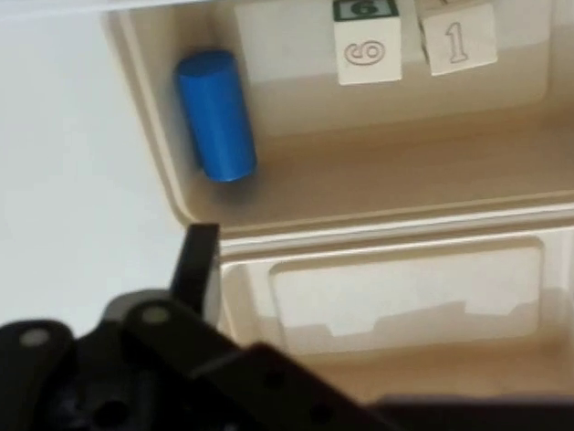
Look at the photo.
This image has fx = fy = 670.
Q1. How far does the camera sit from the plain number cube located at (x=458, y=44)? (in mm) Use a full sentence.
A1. Measured from the camera, the plain number cube located at (x=458, y=44) is 333 mm away.

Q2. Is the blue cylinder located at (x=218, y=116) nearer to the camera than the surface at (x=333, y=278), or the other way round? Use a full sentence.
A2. Of the surface at (x=333, y=278) and the blue cylinder located at (x=218, y=116), the shallower in depth is the blue cylinder located at (x=218, y=116).

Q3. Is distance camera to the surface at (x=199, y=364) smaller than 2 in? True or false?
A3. False

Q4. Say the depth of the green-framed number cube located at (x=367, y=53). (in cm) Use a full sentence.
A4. From where the picture was taken, the green-framed number cube located at (x=367, y=53) is about 33.1 cm away.

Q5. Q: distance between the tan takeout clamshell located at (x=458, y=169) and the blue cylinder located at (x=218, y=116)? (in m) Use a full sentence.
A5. The tan takeout clamshell located at (x=458, y=169) and the blue cylinder located at (x=218, y=116) are 0.133 m apart.

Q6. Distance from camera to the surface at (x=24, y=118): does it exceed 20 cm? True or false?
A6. True

